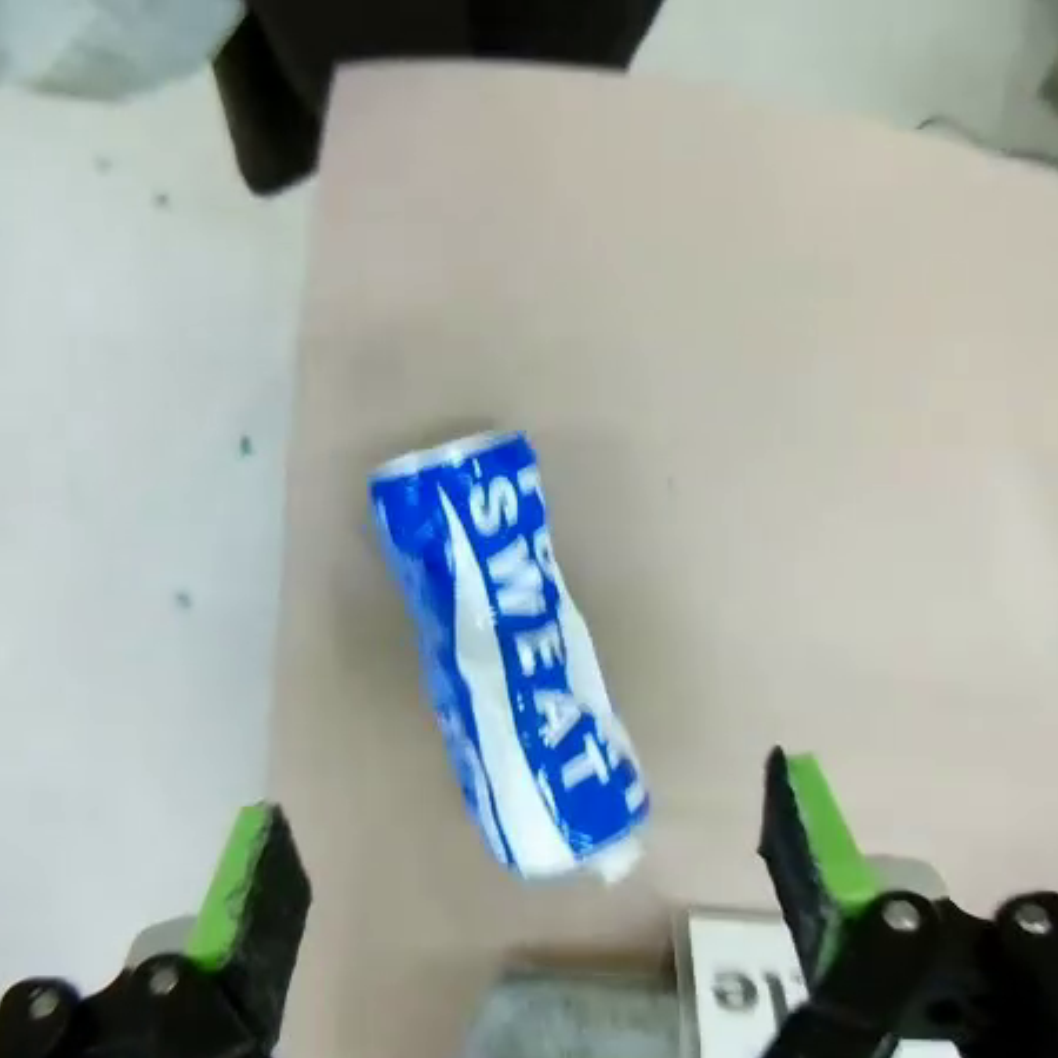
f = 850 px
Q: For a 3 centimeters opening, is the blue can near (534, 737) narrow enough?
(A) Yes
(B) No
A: (B) No
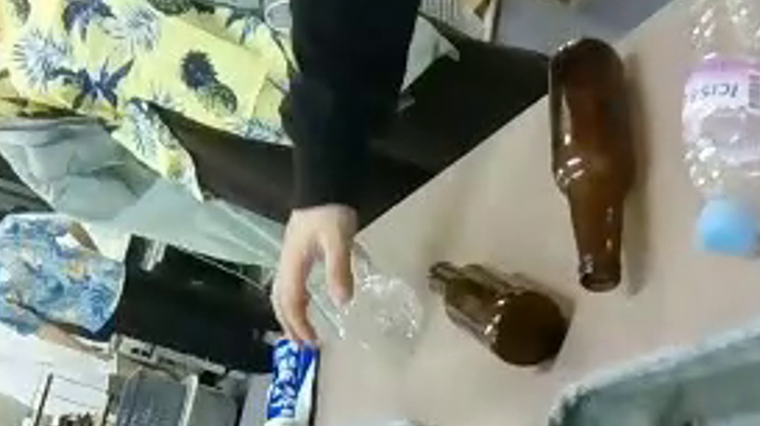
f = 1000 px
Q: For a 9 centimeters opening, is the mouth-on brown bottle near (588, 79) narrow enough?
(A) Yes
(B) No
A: (A) Yes
